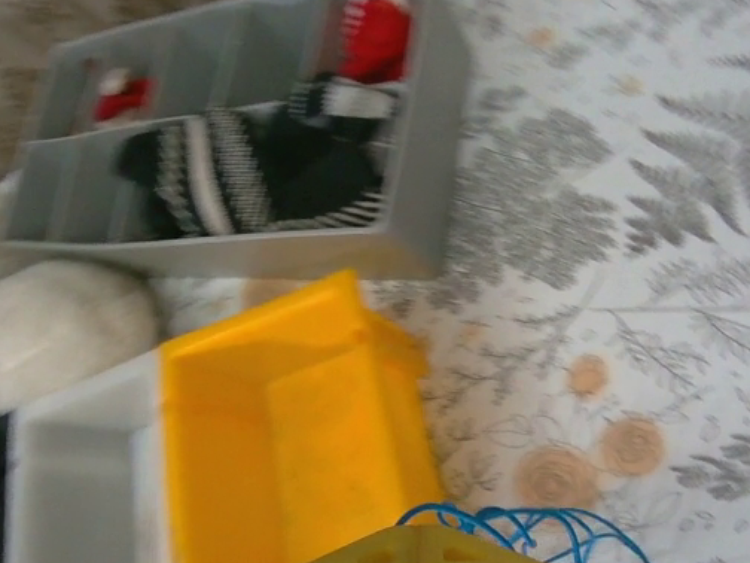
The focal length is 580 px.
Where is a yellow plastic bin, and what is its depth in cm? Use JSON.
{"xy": [296, 443], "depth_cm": 34.6}
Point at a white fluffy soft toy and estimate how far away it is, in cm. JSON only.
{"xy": [20, 331], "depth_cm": 34.3}
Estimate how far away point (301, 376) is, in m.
0.357
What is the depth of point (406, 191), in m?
0.283
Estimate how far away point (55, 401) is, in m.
0.341
